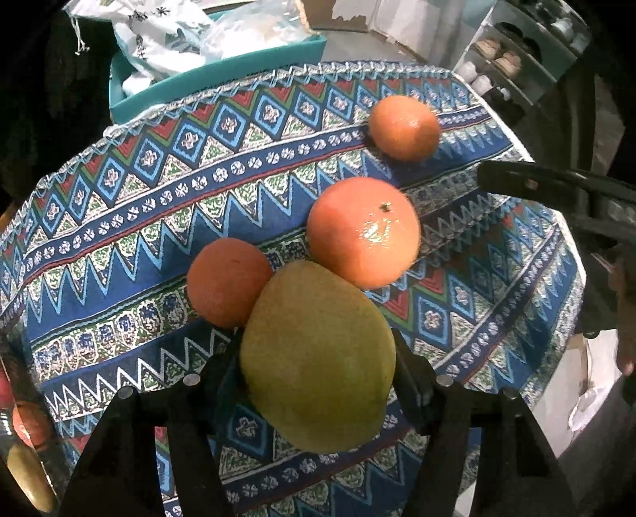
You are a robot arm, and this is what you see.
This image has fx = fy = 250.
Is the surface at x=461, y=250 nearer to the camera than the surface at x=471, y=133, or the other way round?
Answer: the surface at x=461, y=250
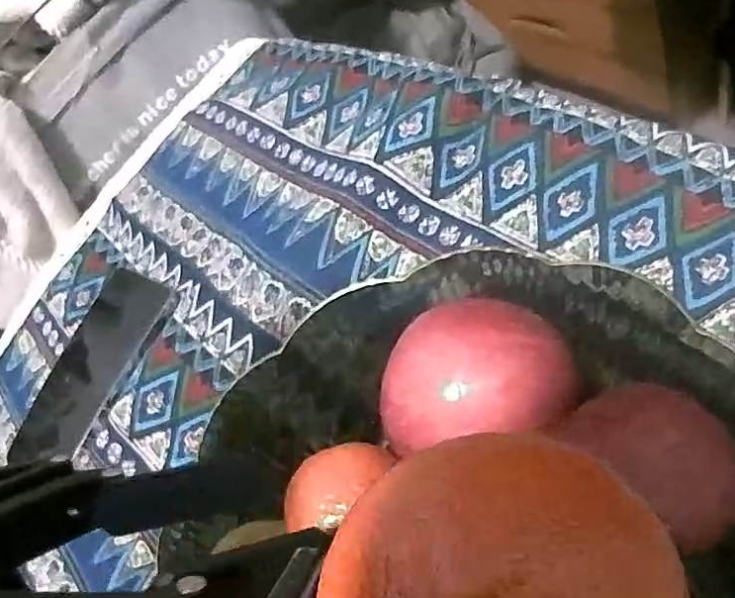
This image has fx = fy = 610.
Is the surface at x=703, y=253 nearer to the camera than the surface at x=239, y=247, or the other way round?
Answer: the surface at x=703, y=253
